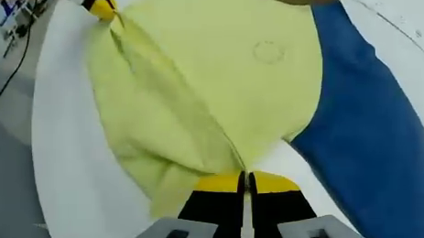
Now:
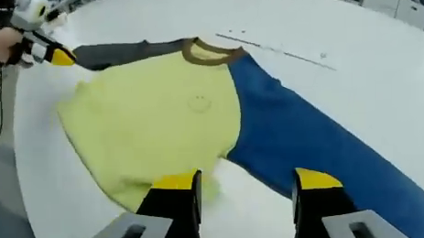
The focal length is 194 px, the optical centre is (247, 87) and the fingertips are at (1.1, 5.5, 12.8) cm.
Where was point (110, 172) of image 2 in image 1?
[124, 132]
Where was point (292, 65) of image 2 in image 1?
[386, 32]
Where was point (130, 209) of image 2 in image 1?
[142, 185]
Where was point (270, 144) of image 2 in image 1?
[351, 135]
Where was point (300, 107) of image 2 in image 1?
[392, 91]
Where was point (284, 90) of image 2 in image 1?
[378, 62]
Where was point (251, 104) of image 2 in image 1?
[336, 68]
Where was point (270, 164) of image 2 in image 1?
[339, 163]
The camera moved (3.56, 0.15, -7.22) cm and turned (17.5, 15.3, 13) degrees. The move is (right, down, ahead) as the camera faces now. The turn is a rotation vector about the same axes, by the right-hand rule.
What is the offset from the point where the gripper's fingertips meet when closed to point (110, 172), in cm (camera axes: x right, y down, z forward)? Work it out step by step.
Match in image 1: (124, 132)
Lens distortion: too large to triangulate
Depth ≈ 18.4 cm
Right of the camera ≈ -17.4 cm
Down from the camera ≈ 10.8 cm
Offset = (right, down, depth) − fingertips = (-17.4, 10.8, 18.4) − (1.1, 5.5, 12.8) = (-18.5, 5.3, 5.6) cm
Between the fingers? no
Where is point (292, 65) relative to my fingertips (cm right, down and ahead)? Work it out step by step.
Match in image 1: (386, 32)
Lens distortion: too large to triangulate
Depth ≈ 35.7 cm
Right of the camera ≈ 8.6 cm
Down from the camera ≈ -4.1 cm
Offset = (right, down, depth) − fingertips = (8.6, -4.1, 35.7) − (1.1, 5.5, 12.8) = (7.5, -9.6, 22.9) cm
Between the fingers? no
